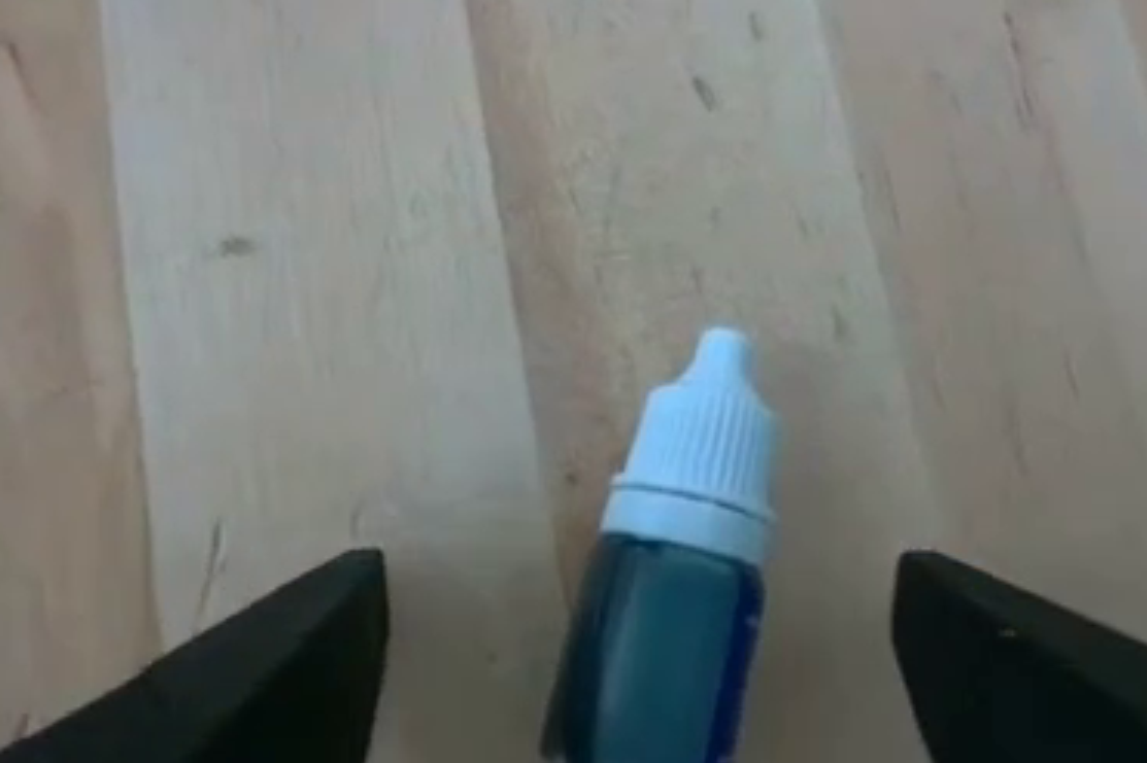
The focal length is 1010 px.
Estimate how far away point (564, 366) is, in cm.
11.5
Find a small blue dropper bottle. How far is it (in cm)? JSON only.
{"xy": [666, 622], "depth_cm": 9.4}
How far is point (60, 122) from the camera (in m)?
0.112
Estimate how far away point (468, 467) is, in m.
0.111
